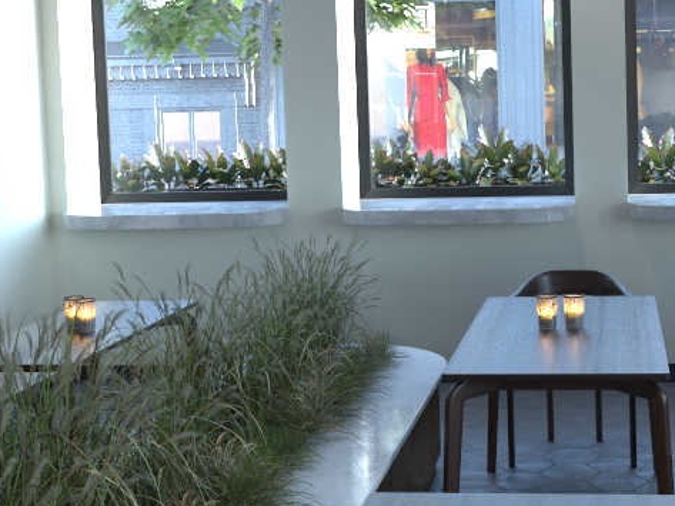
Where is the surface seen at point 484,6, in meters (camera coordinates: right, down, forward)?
(0.86, -1.45, 7.31)

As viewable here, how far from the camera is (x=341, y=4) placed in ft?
23.4

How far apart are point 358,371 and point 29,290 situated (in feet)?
9.82

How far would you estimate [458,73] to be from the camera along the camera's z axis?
24.3ft

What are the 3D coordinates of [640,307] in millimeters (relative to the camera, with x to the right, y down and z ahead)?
(1193, 216, 4927)

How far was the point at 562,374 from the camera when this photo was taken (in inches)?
152

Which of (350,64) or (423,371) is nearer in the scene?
(423,371)

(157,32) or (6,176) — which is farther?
(157,32)

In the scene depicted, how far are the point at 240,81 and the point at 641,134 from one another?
242 cm

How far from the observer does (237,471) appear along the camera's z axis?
136 inches

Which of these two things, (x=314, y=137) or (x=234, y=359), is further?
(x=314, y=137)

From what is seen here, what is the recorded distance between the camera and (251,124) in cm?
771

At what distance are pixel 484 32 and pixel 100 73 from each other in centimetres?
236

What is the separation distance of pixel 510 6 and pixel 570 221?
136cm

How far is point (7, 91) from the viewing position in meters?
7.01

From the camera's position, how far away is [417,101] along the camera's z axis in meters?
7.47

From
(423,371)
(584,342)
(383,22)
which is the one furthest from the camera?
(383,22)

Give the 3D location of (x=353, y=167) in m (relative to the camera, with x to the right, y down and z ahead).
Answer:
(0.09, -0.50, 7.42)

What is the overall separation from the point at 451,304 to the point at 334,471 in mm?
3211

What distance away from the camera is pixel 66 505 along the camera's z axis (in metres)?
2.95

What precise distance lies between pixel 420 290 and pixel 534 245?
2.26ft

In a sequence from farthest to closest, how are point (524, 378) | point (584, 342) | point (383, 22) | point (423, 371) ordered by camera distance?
point (383, 22) > point (423, 371) > point (584, 342) > point (524, 378)

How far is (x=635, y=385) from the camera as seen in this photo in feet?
12.8
